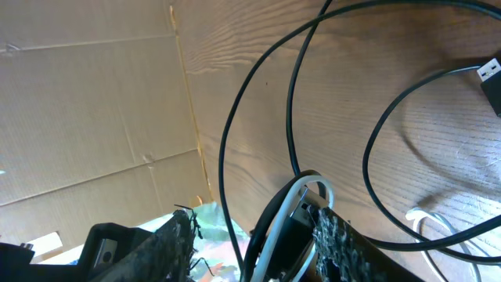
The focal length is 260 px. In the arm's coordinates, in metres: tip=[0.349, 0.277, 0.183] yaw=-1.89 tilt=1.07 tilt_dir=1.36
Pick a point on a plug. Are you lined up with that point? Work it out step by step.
Plug: at (493, 91)
Where the gripper would land, going straight down: (491, 124)
Error right in the image ≈ -0.007 m
Error up in the image ≈ 0.022 m
Image right, in the arm's axes = (cos(yaw), sin(yaw)) = (cos(-1.89), sin(-1.89)) = (-0.314, -0.949)
Image up, in the arm's axes = (-sin(yaw), cos(yaw)) = (0.949, -0.314)
Move = error right * image right + error up * image up = -0.007 * (-0.314, -0.949) + 0.022 * (0.949, -0.314) = (0.023, 0.000) m
Target = tip + move = (0.349, 0.277) + (0.023, 0.000) = (0.372, 0.277) m
Distance to move = sqrt(0.023^2 + 0.000^2) = 0.023 m
Lined up (within 0.02 m)? 0.023 >= 0.02, so no
